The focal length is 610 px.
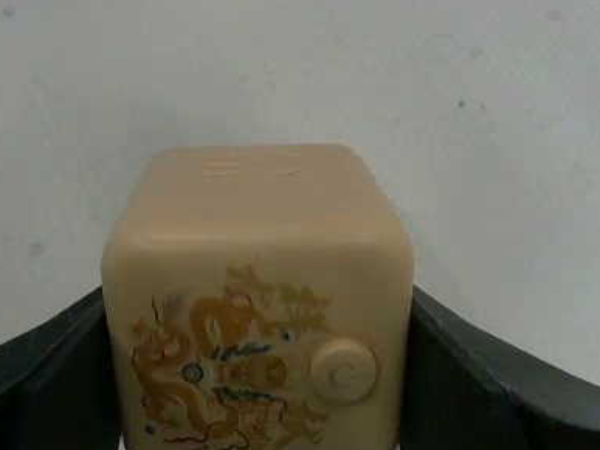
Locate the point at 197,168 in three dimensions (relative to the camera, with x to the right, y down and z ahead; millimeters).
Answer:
(-23, -13, 134)

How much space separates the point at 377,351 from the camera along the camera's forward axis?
110mm

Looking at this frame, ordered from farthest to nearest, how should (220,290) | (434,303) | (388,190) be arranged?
(388,190)
(434,303)
(220,290)

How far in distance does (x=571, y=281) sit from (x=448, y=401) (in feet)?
0.33

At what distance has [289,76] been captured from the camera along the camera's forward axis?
20.2 cm

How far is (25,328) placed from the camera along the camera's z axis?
18.4 centimetres

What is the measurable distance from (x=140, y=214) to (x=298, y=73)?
0.11 m

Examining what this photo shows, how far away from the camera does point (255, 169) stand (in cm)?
13.2

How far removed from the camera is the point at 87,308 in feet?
0.38

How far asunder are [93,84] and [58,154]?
0.03 metres

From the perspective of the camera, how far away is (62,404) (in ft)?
0.31

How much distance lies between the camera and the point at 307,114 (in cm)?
19.8

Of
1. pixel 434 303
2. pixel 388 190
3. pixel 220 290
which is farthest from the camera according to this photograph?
pixel 388 190

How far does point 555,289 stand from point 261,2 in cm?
13.3

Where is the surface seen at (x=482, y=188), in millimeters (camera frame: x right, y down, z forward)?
(55, -11, 188)

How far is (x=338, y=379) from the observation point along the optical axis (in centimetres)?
10.8

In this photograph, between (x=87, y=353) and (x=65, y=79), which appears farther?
(x=65, y=79)

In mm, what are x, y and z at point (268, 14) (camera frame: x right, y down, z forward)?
(-11, -73, 209)

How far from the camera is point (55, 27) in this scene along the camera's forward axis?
0.21 meters

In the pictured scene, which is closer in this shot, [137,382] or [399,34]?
[137,382]

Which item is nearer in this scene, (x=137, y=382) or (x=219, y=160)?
(x=137, y=382)

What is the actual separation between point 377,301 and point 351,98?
0.11 meters
